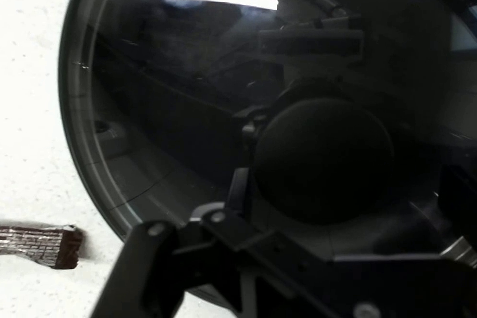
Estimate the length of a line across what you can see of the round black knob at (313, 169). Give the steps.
Actual size ≈ 5.6 cm
Opposite edges: (276, 207), (370, 112)
Size in the image = √((370 - 276)² + (207 - 112)²) = 134 px
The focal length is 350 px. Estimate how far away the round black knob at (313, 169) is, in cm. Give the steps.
Distance from the camera = focal length × actual size / size in the image = 350 × 5.6 / 134 = 14.6 cm
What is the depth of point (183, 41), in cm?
24.0
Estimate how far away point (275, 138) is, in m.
0.146
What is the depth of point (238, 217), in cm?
11.2
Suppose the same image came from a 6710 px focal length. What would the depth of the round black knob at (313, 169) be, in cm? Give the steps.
Distance from the camera = focal length × actual size / size in the image = 6710 × 5.6 / 134 = 280.4 cm
